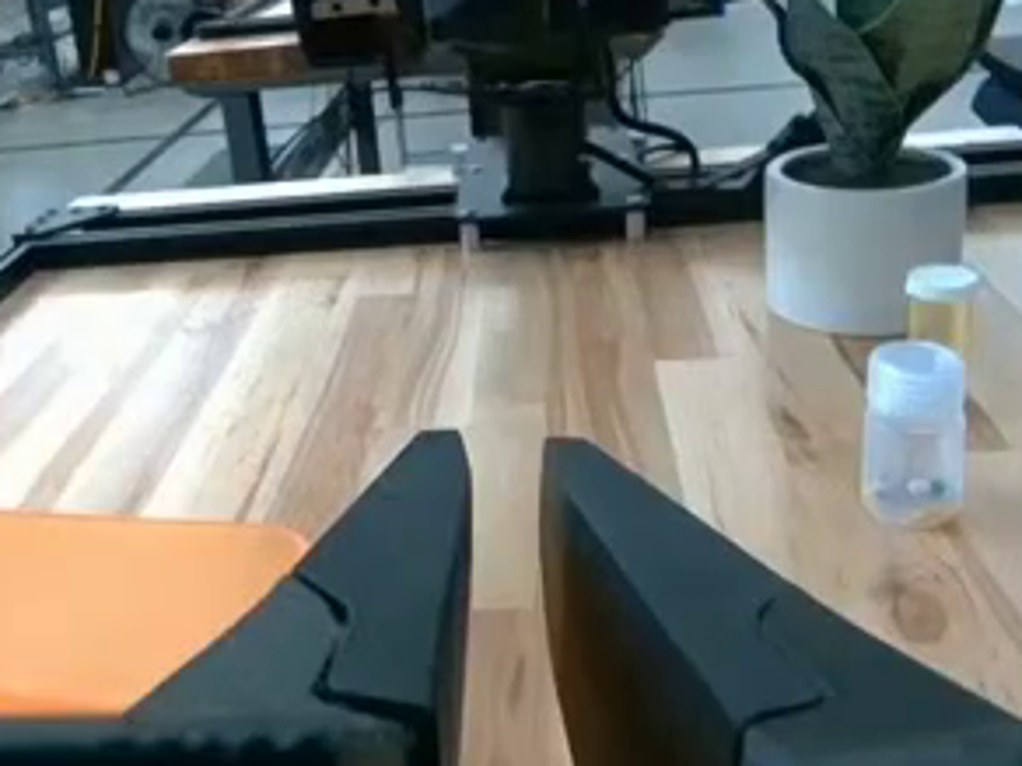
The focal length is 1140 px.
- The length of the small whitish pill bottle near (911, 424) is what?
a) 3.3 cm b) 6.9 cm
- b
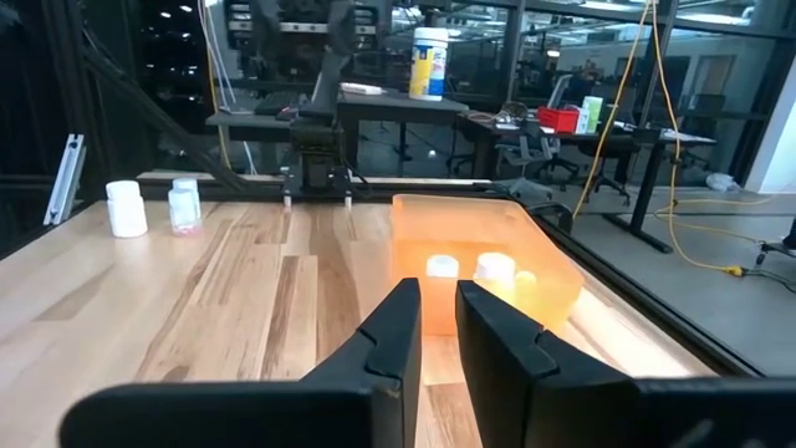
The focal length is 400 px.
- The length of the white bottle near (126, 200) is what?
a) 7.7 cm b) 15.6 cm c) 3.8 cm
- a
